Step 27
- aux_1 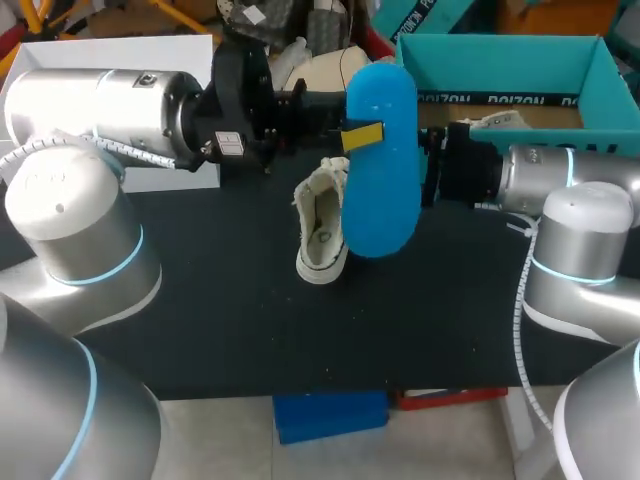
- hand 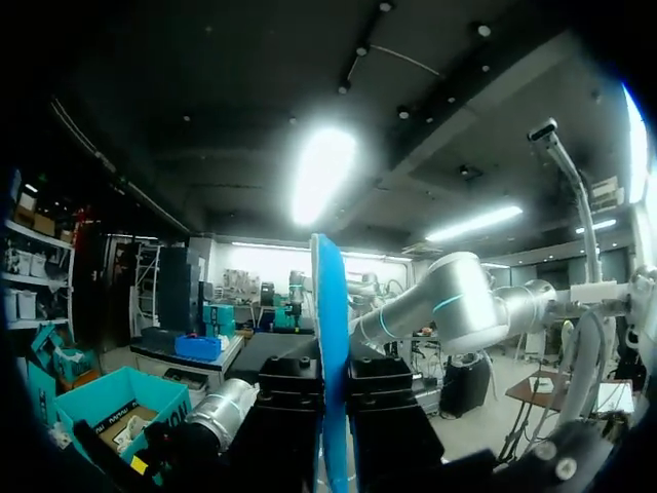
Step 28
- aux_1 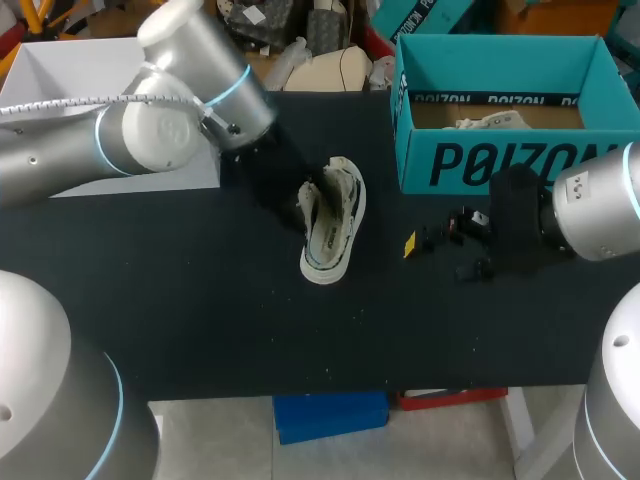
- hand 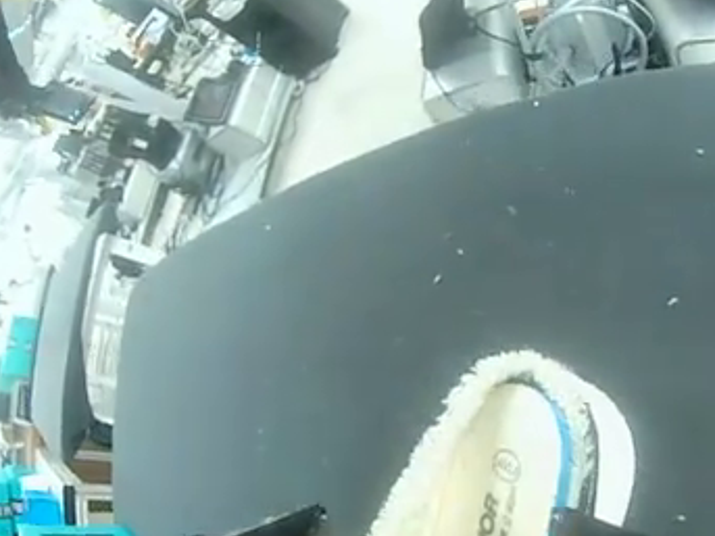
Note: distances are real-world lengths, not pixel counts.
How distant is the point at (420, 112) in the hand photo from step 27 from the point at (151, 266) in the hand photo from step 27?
about 15.2 feet
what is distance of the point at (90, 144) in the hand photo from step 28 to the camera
about 8.3 feet
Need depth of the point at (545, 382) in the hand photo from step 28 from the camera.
about 0.4 feet
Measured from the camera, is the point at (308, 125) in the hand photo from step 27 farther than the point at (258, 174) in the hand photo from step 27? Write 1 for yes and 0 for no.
0
